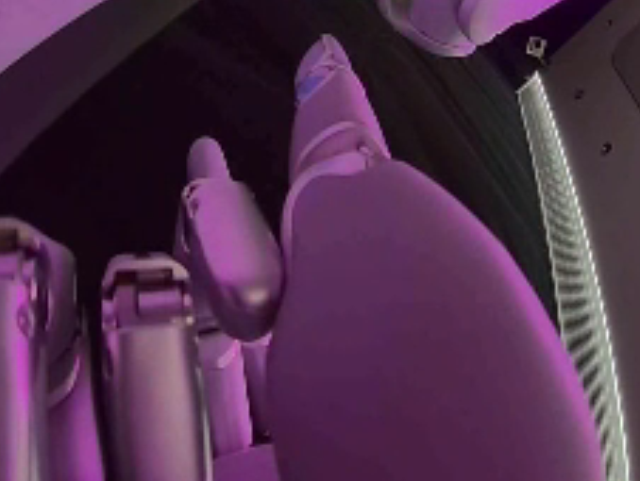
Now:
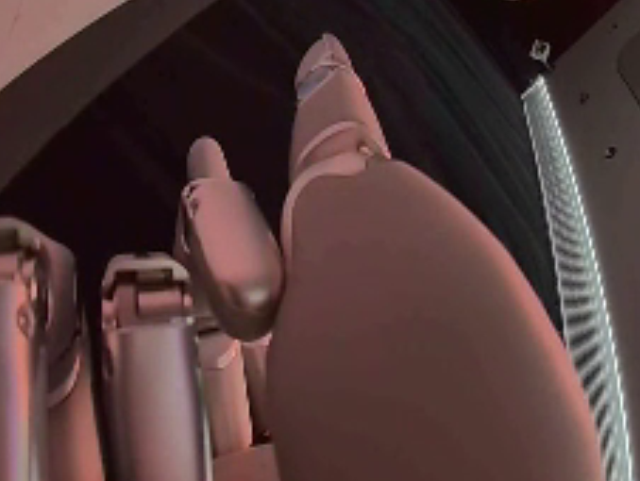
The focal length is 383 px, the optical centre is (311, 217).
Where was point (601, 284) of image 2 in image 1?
[598, 285]
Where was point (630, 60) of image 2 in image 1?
[625, 56]
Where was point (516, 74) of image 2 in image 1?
[512, 71]
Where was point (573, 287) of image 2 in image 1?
[570, 289]
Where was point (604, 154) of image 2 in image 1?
[600, 150]
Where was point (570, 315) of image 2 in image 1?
[567, 318]
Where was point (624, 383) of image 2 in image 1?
[621, 382]
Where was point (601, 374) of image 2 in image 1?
[599, 374]
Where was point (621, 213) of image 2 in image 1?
[617, 209]
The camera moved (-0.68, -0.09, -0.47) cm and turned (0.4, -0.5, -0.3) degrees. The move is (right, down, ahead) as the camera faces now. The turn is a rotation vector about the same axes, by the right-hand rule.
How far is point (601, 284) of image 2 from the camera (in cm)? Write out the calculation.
Match in image 1: (598, 285)
Lens distortion: too large to triangulate
Depth by eye ≈ 142.4 cm
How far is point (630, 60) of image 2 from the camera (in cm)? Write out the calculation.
Match in image 1: (625, 56)
Lens distortion: too large to triangulate
Depth by eye ≈ 175.9 cm
